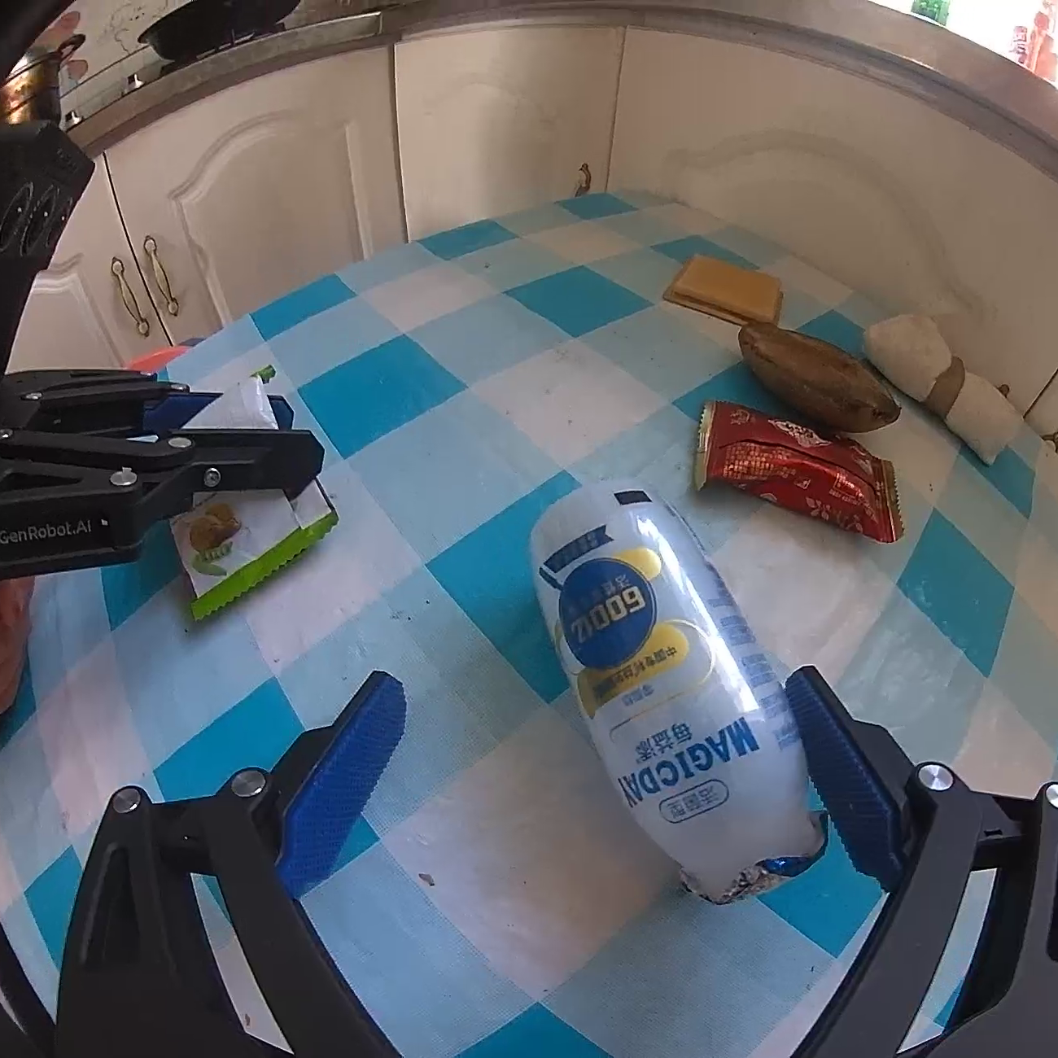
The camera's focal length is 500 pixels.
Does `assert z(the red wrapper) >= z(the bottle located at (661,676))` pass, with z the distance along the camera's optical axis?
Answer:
yes
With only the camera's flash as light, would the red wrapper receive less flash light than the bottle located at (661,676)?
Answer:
yes
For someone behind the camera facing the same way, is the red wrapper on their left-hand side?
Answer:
no
